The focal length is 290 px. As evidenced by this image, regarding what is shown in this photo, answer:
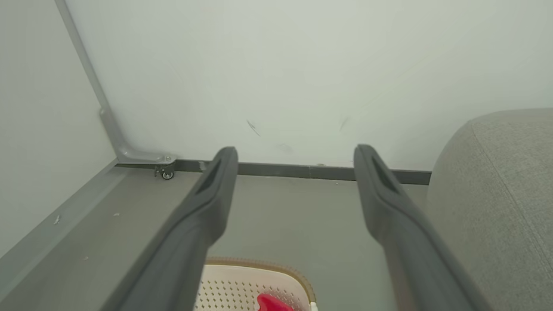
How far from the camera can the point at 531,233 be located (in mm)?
277

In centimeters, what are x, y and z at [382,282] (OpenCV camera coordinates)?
(22.9, 27.3, 61.8)

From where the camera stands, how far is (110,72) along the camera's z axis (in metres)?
0.910

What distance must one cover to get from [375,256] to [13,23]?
3.429 ft

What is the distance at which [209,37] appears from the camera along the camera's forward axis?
0.776 meters

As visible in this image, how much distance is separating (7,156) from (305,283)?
0.763 m

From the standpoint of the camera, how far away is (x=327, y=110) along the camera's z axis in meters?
0.797

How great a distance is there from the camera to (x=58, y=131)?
831mm

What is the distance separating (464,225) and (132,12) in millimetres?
891

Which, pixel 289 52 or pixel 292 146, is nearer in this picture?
pixel 289 52

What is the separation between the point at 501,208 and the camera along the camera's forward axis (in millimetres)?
323

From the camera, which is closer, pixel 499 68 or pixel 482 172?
pixel 482 172

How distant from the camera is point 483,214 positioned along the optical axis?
0.344 meters

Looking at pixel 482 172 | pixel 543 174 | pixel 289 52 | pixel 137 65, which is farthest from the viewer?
pixel 137 65

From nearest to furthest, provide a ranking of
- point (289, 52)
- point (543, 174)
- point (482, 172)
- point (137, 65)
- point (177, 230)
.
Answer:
point (177, 230) < point (543, 174) < point (482, 172) < point (289, 52) < point (137, 65)

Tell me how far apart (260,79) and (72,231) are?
70.6 centimetres

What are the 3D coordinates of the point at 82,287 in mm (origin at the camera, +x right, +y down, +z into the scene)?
(-468, 318, 692)

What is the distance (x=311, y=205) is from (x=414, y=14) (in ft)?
1.731

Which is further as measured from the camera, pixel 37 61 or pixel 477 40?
pixel 37 61

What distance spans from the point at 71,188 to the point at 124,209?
0.516ft

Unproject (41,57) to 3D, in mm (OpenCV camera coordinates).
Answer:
(-629, -264, 791)

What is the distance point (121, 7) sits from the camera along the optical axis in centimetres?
79.5

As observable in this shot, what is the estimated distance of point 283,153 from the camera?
2.980 feet
